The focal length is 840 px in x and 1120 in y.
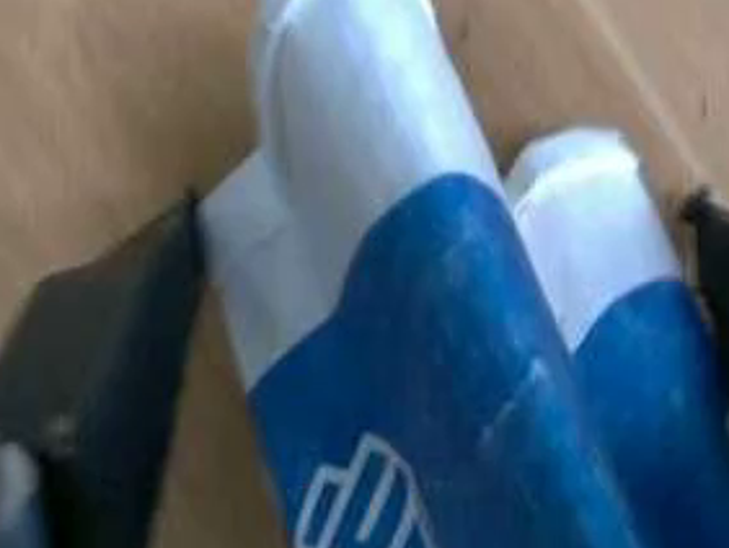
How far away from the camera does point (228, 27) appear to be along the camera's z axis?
0.132 m

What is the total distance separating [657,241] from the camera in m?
0.126

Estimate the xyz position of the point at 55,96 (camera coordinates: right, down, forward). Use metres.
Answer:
(-0.049, -0.021, 0.130)

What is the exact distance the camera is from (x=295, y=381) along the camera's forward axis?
12.2 cm

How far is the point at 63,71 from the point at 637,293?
9.2 cm

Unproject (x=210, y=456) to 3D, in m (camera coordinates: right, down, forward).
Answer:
(-0.024, 0.021, 0.131)

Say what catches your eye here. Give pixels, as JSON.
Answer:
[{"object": "blue-white carton", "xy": [445, 476]}]

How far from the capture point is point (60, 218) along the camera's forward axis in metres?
0.127

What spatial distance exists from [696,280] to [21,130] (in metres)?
0.108

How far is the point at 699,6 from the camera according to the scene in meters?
0.133

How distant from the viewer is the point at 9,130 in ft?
0.425

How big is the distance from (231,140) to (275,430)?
0.034 metres

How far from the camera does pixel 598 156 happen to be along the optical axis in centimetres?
12.7

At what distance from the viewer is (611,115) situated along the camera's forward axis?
131 millimetres
